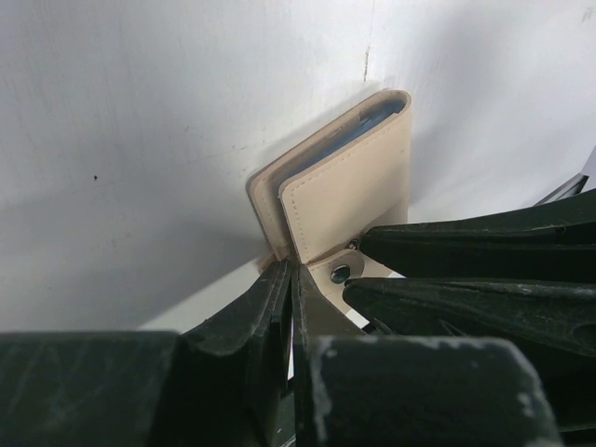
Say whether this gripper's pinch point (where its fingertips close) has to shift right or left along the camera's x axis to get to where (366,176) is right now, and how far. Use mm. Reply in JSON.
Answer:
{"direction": "right", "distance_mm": 31}

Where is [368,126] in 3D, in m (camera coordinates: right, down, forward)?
(0.027, -0.041, 0.146)

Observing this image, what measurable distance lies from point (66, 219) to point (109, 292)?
0.031 metres

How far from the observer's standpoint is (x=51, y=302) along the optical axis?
10.7 cm

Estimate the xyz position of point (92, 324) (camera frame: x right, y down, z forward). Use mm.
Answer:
(-70, 32, 120)

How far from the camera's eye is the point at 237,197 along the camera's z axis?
0.439 ft

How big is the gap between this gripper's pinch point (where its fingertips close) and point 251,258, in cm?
1.8

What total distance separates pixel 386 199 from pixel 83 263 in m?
0.121

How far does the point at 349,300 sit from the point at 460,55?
13.5 centimetres

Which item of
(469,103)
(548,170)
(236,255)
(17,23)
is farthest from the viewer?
(548,170)

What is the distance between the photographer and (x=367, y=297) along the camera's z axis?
0.147 metres

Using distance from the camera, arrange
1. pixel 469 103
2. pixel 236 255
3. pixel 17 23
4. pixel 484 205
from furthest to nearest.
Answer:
1. pixel 484 205
2. pixel 469 103
3. pixel 236 255
4. pixel 17 23

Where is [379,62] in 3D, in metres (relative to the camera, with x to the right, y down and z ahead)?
(0.031, -0.067, 0.147)

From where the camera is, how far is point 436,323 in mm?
135

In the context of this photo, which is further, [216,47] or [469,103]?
[469,103]

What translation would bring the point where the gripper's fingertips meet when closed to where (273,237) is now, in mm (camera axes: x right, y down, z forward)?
(-7, -12, 0)

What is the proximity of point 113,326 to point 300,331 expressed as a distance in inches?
3.23

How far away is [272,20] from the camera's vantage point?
0.108 metres

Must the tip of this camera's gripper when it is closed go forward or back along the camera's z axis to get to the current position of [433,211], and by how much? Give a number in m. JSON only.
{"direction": "forward", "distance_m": 0.106}

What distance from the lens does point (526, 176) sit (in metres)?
0.364

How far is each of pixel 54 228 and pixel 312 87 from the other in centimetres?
9.3

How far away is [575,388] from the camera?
0.122 metres

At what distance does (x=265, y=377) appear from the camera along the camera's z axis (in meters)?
0.079

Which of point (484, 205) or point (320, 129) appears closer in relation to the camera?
point (320, 129)

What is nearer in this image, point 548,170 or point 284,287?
point 284,287

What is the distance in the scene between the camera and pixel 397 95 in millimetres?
151

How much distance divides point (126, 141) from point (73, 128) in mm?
13
